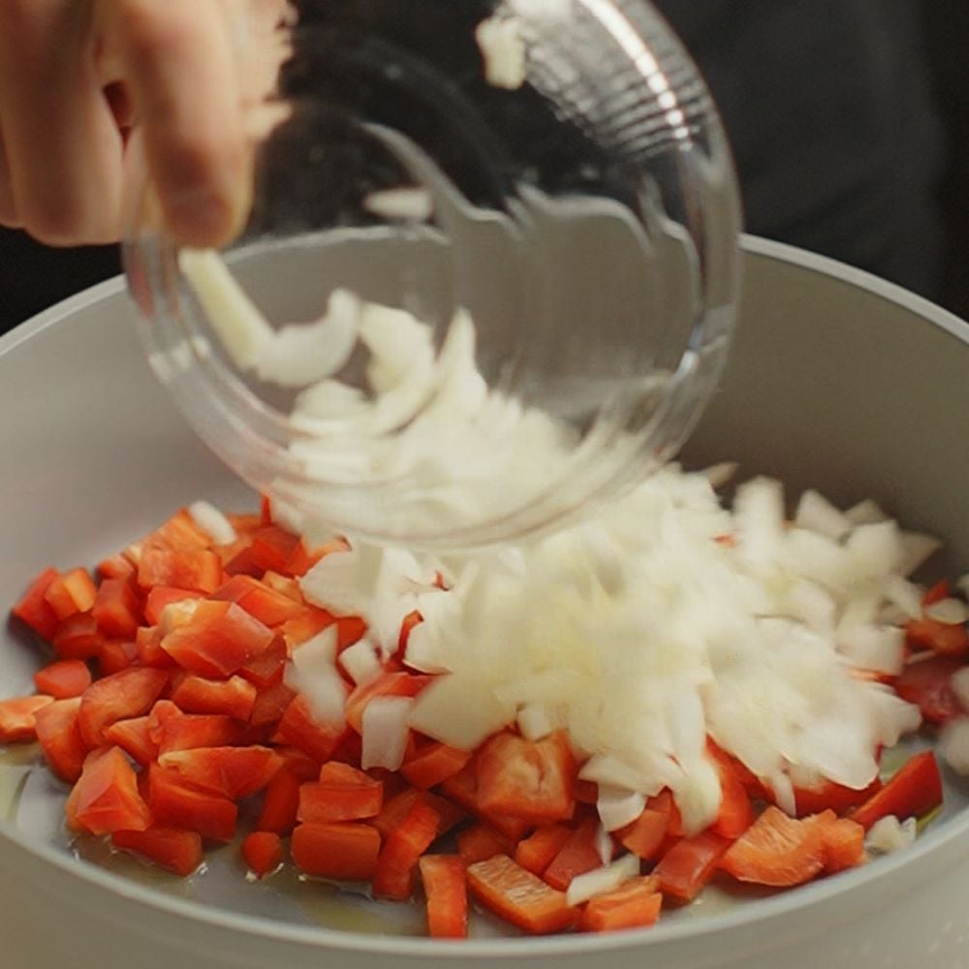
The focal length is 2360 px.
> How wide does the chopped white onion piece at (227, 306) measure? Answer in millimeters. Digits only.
8
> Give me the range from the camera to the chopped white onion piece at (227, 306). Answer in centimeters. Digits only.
41.2
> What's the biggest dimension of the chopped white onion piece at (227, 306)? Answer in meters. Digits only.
0.023
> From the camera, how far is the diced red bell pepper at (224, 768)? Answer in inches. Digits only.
16.4
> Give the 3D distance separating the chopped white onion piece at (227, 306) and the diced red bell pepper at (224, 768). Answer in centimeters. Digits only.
8.1
